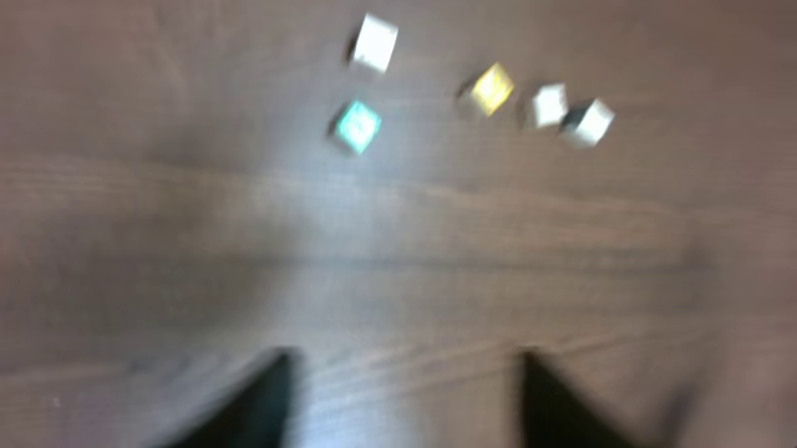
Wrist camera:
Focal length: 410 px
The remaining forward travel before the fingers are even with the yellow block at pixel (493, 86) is 327 mm.
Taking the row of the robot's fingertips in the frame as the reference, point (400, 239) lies above it.
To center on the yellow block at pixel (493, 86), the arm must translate right.
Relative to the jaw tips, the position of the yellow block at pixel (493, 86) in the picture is higher.
